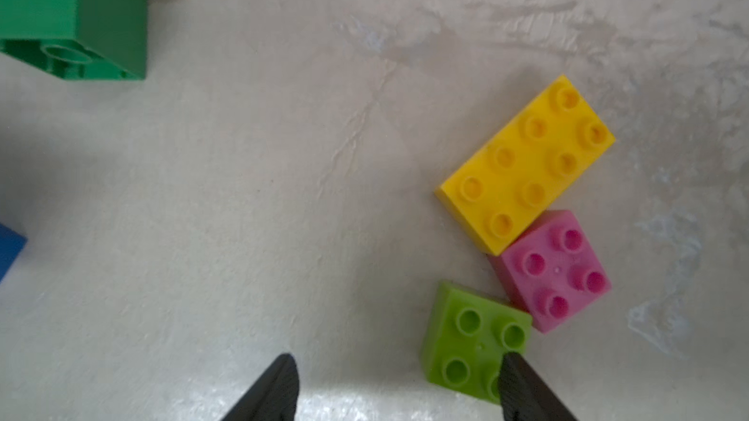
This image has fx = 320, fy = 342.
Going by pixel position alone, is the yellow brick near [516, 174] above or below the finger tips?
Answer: above
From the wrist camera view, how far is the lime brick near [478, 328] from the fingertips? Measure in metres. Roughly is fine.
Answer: 0.03 metres
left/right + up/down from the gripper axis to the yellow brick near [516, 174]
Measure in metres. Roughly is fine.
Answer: 0.04 metres to the right, 0.04 metres up
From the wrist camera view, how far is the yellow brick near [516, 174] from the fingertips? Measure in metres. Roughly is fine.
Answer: 0.08 metres
